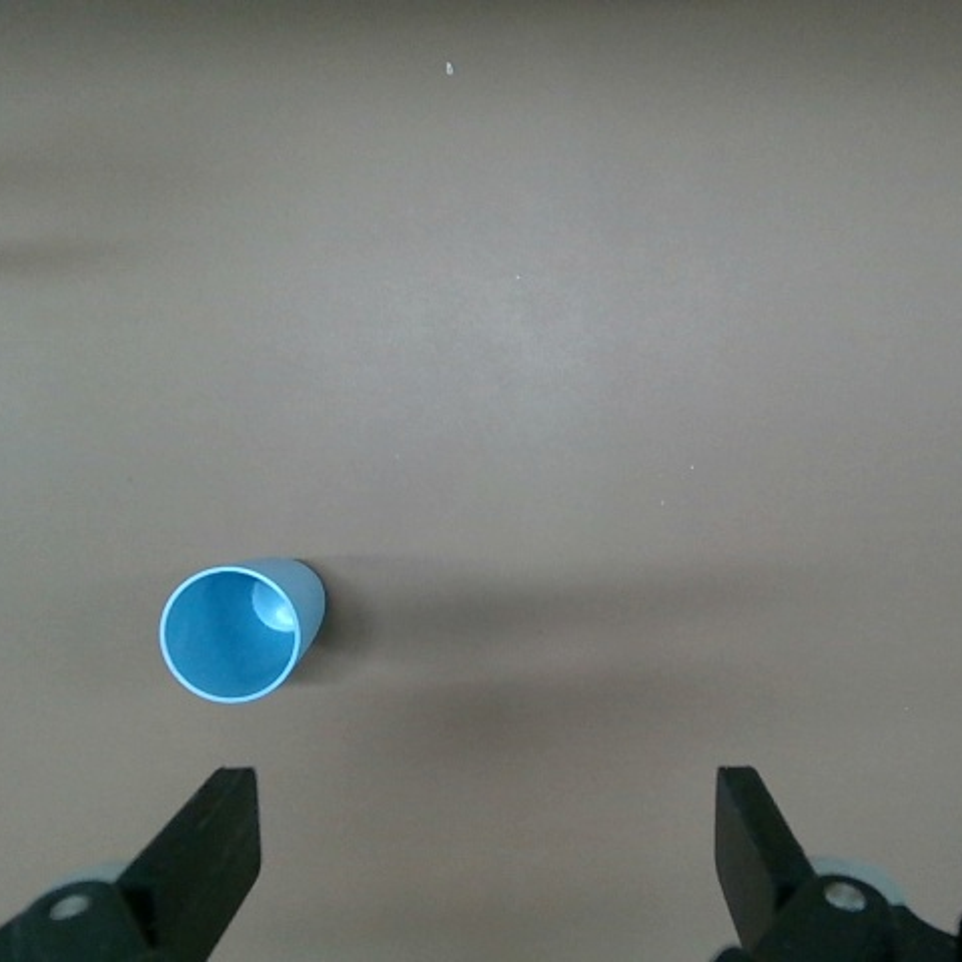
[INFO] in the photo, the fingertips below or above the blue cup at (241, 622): below
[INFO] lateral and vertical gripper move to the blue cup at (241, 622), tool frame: left: 19 centimeters / down: 6 centimeters
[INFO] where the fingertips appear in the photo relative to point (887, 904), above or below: above
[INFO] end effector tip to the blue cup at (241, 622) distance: 39 centimeters
